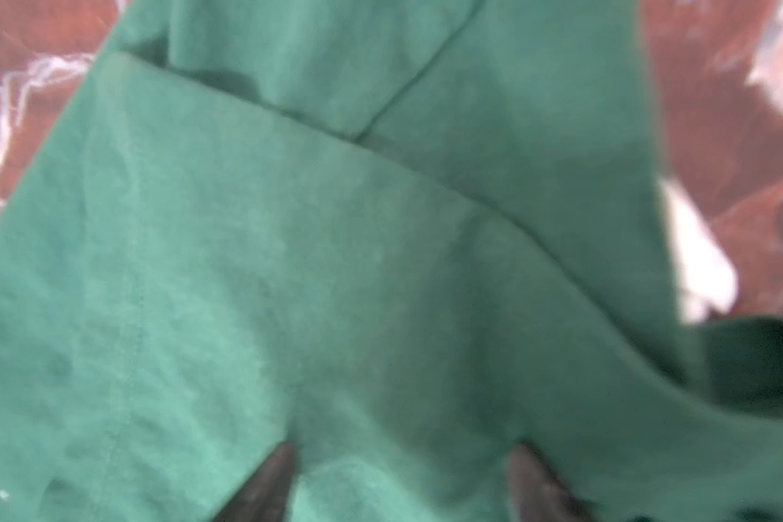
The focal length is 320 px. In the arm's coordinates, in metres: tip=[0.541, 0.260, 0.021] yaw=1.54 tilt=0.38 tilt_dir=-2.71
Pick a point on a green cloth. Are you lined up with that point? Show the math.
Green cloth: at (329, 236)
Where the gripper would land: (394, 457)
Offset right in the picture ≈ -0.018 m
Offset up in the picture ≈ 0.061 m
Picture right, in the arm's axes = (cos(yaw), sin(yaw)) = (cos(1.54), sin(1.54)) = (0.031, 1.000)
Picture up, in the arm's axes = (-sin(yaw), cos(yaw)) = (-1.000, 0.031)
Move = offset right × picture right + offset up × picture up = -0.018 × (0.031, 1.000) + 0.061 × (-1.000, 0.031) = (-0.062, -0.016) m
Goal = tip + move = (0.541, 0.260) + (-0.062, -0.016) = (0.479, 0.244) m
Length of the move = √((-0.062)² + (-0.016)²) = 0.064 m
Lined up (within 0.02 m)? 0.064 ≥ 0.02, so no
